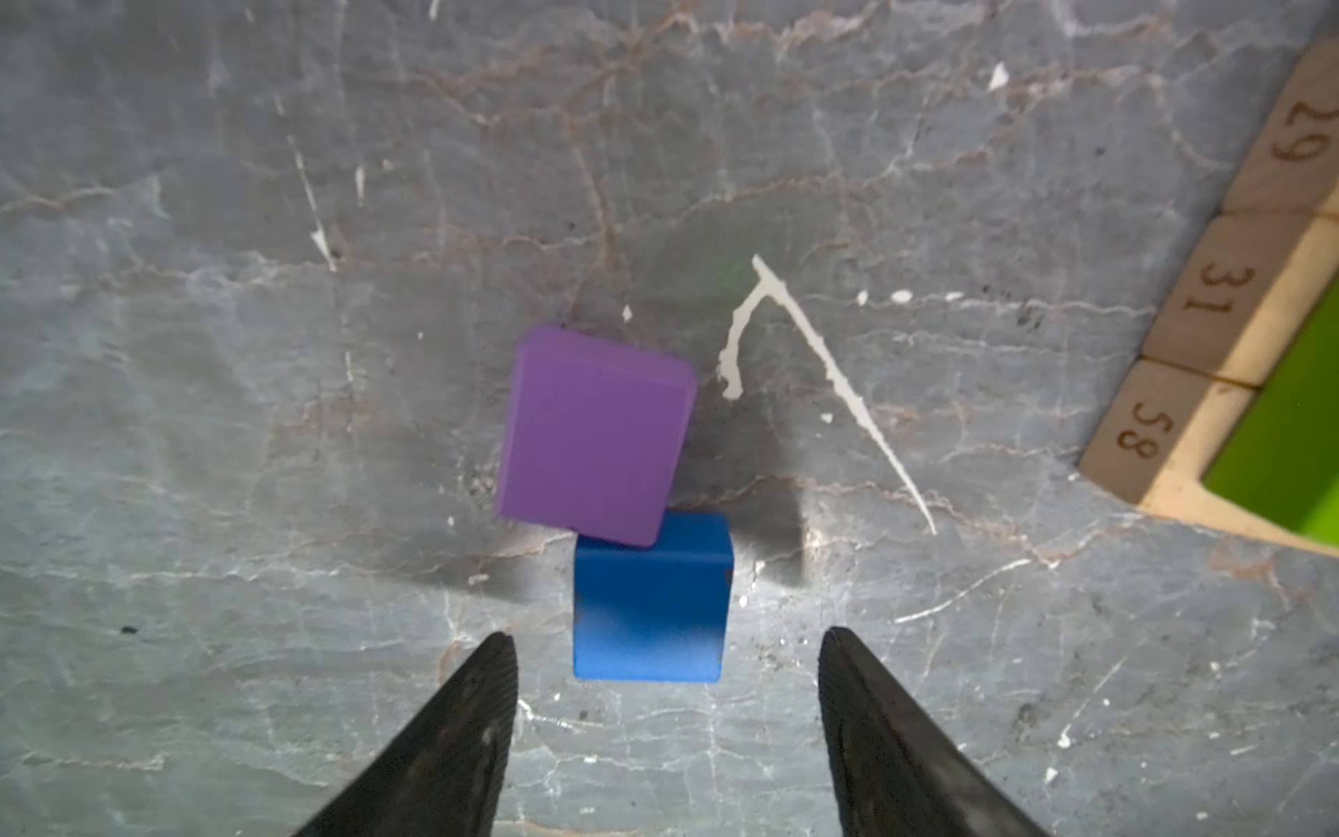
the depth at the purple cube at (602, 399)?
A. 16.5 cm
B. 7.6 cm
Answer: B
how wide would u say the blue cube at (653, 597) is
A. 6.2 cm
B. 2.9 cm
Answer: B
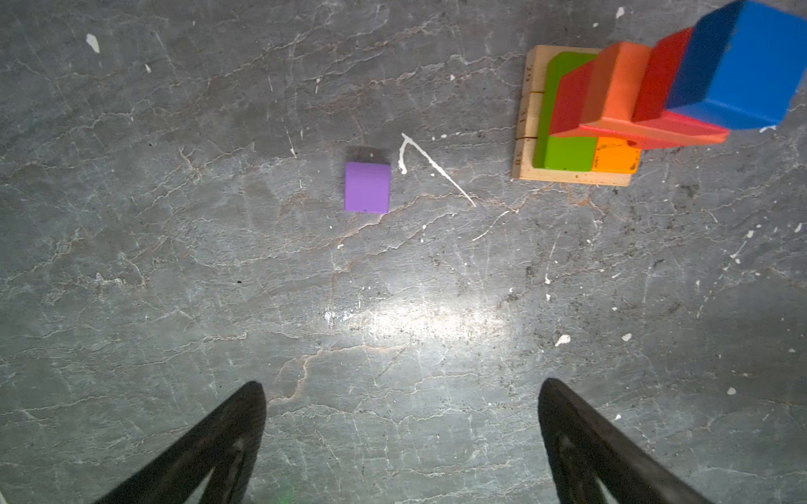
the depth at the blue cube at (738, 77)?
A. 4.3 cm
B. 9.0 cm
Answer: B
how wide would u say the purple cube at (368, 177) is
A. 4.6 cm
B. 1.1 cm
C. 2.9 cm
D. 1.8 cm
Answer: C
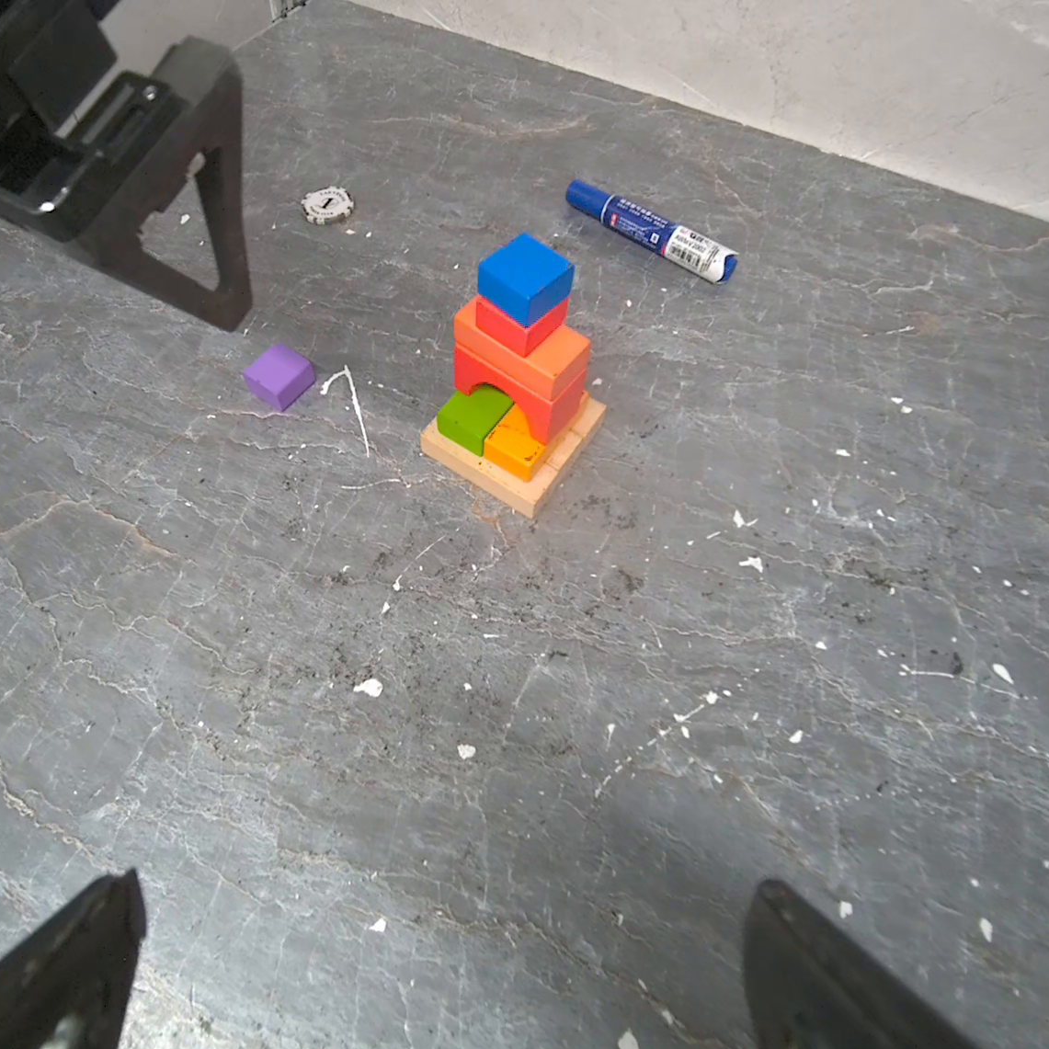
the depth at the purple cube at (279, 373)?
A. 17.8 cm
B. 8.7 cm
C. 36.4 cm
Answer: C
